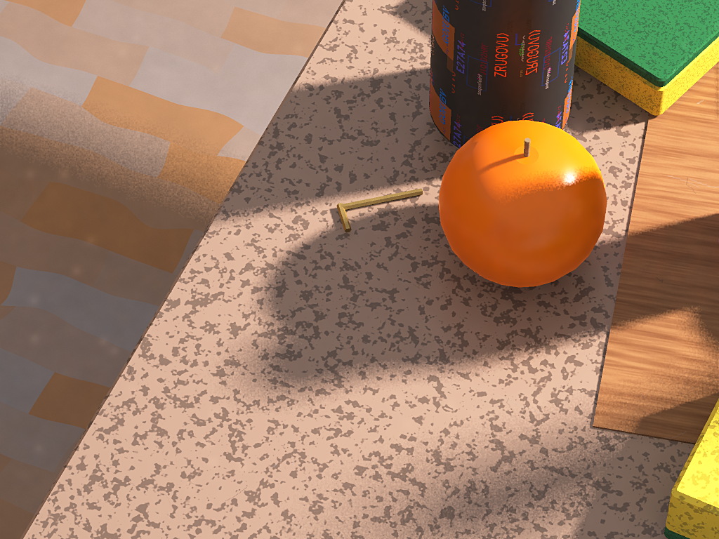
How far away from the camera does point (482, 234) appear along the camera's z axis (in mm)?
1163

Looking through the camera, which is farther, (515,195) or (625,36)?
(625,36)

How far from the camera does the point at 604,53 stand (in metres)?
1.26

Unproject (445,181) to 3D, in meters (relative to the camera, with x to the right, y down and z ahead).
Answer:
(0.038, -0.039, 1.181)

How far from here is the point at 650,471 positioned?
1.15 metres

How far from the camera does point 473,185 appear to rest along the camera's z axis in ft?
3.82

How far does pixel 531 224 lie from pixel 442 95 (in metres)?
0.10

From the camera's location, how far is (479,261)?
117.4 cm

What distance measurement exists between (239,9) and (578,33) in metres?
1.06

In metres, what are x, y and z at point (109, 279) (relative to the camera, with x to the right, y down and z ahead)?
(-0.198, 0.008, 2.126)

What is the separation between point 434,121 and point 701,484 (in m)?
0.24

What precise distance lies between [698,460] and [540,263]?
117 mm

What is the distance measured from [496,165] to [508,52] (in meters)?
0.06

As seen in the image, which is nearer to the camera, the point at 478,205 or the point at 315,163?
the point at 478,205

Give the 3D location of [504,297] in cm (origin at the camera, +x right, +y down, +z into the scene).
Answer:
(6.5, 1.2, 120.3)

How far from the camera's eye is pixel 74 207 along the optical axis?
2.17 metres

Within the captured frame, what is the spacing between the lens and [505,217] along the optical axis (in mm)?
1157

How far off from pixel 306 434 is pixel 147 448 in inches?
2.70

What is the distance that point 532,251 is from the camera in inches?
45.74

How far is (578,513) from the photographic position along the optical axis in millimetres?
1136

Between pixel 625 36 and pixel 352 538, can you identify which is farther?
pixel 625 36
